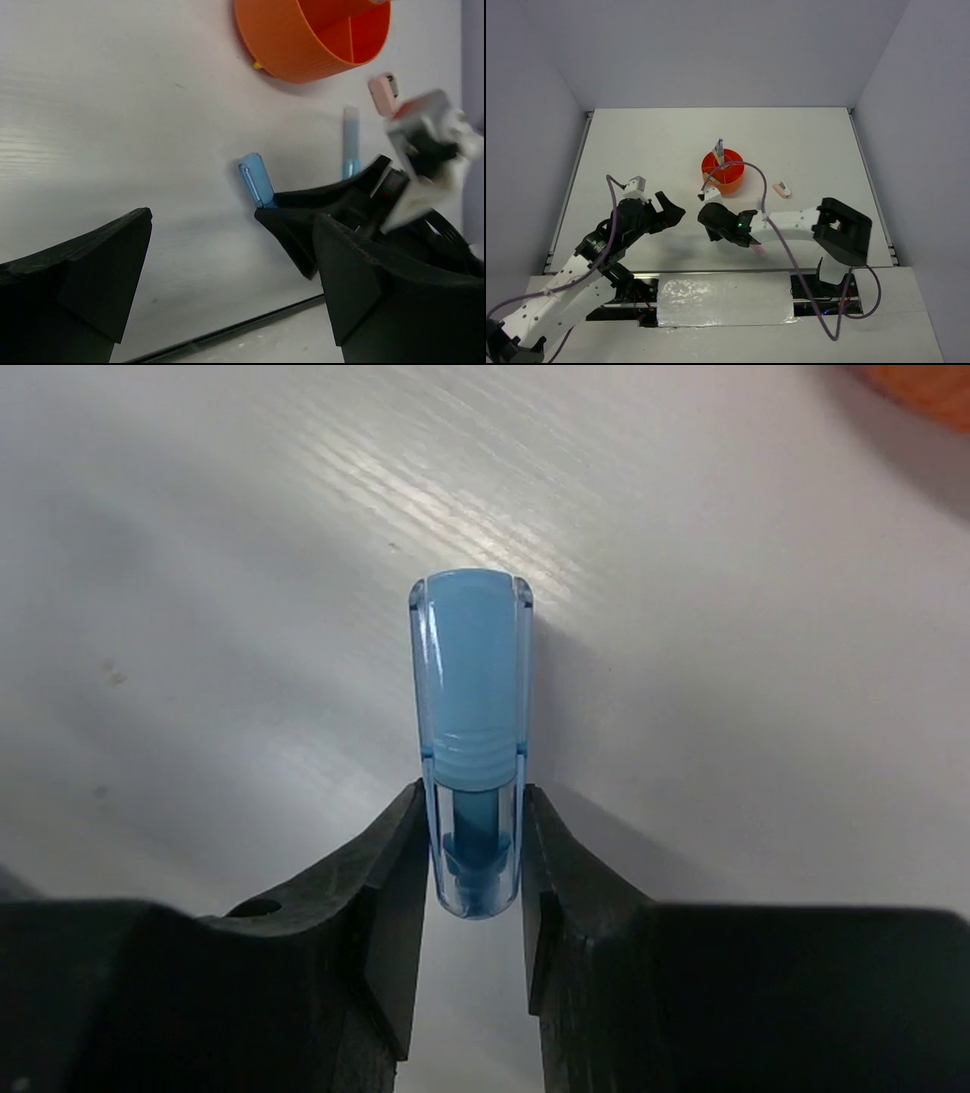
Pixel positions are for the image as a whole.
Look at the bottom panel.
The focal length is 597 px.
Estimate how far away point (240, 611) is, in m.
0.178
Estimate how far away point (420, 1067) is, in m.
0.193
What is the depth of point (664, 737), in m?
0.169
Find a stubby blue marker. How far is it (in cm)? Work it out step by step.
Pixel: (471, 714)
Edge pixels: (471, 569), (471, 919)
Size in the image = 919 − 569 = 350 px
True size ≈ 8.4 cm
Distance from the camera = focal length × true size / size in the image = 597 × 8.4 / 350 = 14.3 cm
